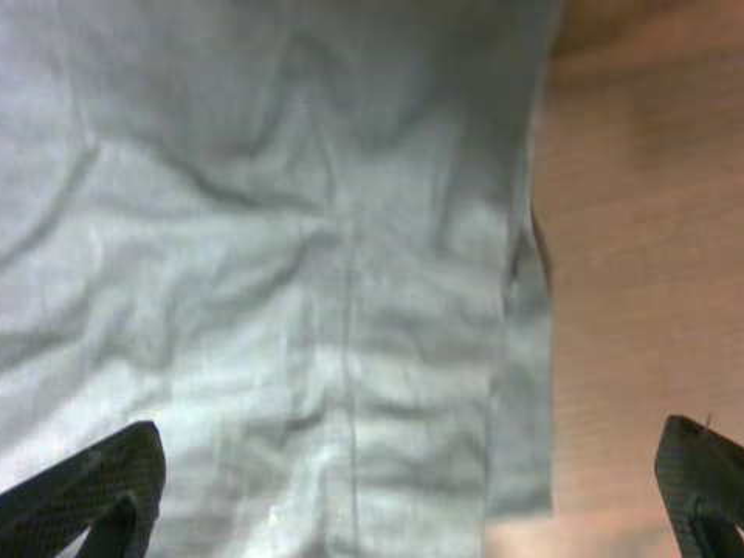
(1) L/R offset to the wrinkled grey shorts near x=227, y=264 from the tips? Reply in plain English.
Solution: Measured left/right from the fingertips, the wrinkled grey shorts near x=227, y=264 sits 5.4 cm left.
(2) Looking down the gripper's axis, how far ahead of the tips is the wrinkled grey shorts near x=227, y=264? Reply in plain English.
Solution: The approach-axis offset between the TCP and the wrinkled grey shorts near x=227, y=264 is 6.7 cm.
